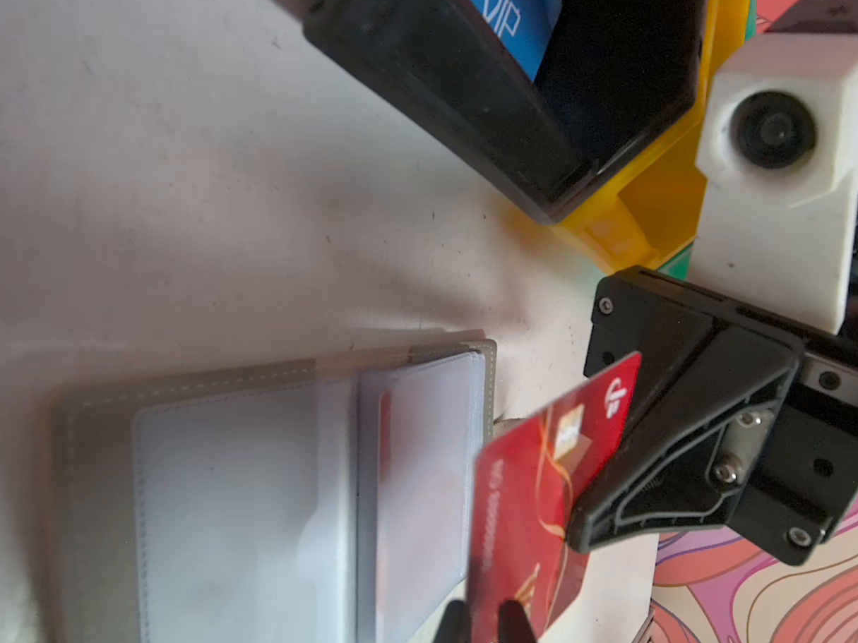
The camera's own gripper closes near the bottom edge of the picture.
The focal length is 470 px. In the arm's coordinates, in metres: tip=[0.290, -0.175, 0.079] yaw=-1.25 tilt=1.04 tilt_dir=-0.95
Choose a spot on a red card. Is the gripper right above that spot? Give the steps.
Red card: at (544, 461)
Spot straight below the gripper: (278, 541)
Offset right in the picture ≈ 0.018 m
Offset up in the picture ≈ 0.030 m
Picture right, in the arm's axes = (cos(yaw), sin(yaw)) = (cos(-1.25), sin(-1.25)) = (0.315, -0.949)
Picture up, in the arm's axes = (-sin(yaw), cos(yaw)) = (0.949, 0.315)
Move = offset right × picture right + offset up × picture up = 0.018 × (0.315, -0.949) + 0.030 × (0.949, 0.315) = (0.034, -0.008) m
Goal = tip + move = (0.290, -0.175) + (0.034, -0.008) = (0.324, -0.183) m
Distance to move = √(0.034² + (-0.008)²) = 0.035 m
Lined up (within 0.02 m)? 0.035 ≥ 0.02, so no
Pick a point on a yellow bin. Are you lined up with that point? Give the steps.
Yellow bin: at (618, 234)
Spot straight below the gripper: (278, 541)
Offset right in the picture ≈ 0.173 m
Offset up in the picture ≈ 0.079 m
Picture right, in the arm's axes = (cos(yaw), sin(yaw)) = (cos(-1.25), sin(-1.25)) = (0.315, -0.949)
Picture up, in the arm's axes = (-sin(yaw), cos(yaw)) = (0.949, 0.315)
Move = offset right × picture right + offset up × picture up = 0.173 × (0.315, -0.949) + 0.079 × (0.949, 0.315) = (0.129, -0.139) m
Goal = tip + move = (0.290, -0.175) + (0.129, -0.139) = (0.419, -0.314) m
Distance to move = √(0.129² + (-0.139)²) = 0.190 m
Lined up (within 0.02 m)? 0.190 ≥ 0.02, so no
